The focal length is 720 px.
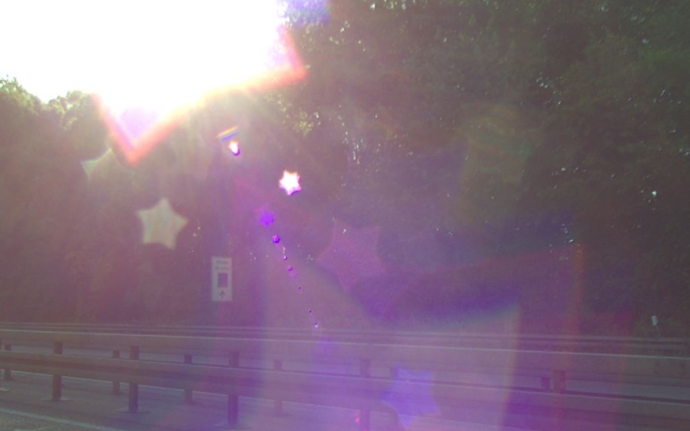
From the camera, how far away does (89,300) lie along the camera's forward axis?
3759 cm

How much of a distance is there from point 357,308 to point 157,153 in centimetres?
1243

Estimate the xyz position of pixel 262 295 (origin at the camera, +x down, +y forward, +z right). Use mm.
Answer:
(3356, 30918, -3600)

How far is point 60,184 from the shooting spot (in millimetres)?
41924

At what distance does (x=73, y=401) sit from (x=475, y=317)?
16.0 meters

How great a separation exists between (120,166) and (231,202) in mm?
9101

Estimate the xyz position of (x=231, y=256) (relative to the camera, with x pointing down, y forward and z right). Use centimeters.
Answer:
(189, 3346, -534)

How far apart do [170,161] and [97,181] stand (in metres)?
11.9

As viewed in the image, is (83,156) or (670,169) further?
(83,156)

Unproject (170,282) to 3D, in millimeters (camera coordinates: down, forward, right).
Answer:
(3285, 35479, -8785)

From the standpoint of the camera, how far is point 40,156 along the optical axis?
4856 centimetres

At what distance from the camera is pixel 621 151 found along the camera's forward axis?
23.4m

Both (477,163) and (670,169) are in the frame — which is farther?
(477,163)

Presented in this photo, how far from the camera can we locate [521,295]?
954 inches

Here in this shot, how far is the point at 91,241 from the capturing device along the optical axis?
39.6 m

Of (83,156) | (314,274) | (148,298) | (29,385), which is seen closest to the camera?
(29,385)

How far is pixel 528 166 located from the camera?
883 inches

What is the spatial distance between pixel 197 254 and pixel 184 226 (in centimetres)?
457

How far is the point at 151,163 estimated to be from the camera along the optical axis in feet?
114

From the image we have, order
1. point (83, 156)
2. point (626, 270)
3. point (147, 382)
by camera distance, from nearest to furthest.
point (147, 382)
point (626, 270)
point (83, 156)

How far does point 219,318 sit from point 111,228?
11.3 m

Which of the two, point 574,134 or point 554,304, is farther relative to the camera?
point 554,304

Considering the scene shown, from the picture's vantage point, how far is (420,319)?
25935 mm
